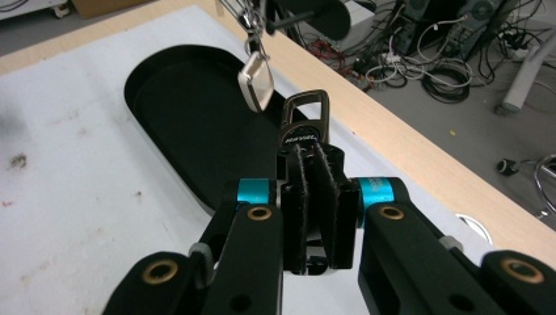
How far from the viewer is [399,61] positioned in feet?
4.610

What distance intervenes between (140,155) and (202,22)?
0.894 feet

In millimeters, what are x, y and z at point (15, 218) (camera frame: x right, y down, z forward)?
(-270, 63, 291)

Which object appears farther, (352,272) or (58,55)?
(58,55)

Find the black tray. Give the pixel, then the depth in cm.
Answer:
[190,104], 37.9 cm

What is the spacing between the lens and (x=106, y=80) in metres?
0.404

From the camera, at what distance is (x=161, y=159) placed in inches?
13.10

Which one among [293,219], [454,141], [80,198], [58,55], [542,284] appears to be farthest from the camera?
[454,141]

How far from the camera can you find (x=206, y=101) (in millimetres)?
382

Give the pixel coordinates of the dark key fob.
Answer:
[299, 139]

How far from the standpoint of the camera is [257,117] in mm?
368

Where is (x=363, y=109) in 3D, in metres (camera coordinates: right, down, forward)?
(0.123, -0.068, 0.407)

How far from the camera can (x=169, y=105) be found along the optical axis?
1.238 ft

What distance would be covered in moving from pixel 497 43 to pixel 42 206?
1978mm

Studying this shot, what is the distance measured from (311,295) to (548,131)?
1478mm

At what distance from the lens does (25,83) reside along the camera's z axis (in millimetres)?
400

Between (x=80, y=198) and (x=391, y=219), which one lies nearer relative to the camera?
(x=391, y=219)

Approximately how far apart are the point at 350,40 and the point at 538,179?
38.54 inches

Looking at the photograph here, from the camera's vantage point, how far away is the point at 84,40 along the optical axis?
0.483 metres
